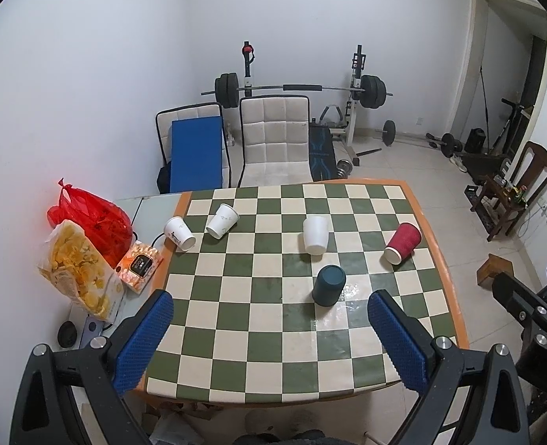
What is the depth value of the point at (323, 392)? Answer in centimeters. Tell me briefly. The point at (323, 392) sits 42.3 cm from the camera.
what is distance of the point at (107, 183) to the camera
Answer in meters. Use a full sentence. Looking through the camera, the point at (107, 183) is about 0.806 m away.
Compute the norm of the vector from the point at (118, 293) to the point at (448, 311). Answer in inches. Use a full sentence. The direct distance between the point at (118, 293) and the point at (448, 311) works out to 36.3 in.
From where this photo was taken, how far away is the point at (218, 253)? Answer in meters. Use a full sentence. The point at (218, 253) has a depth from the camera of 0.683 m.
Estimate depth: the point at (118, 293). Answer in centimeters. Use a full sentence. Measured from the camera, the point at (118, 293) is 54.4 cm away.
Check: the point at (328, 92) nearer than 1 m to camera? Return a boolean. false
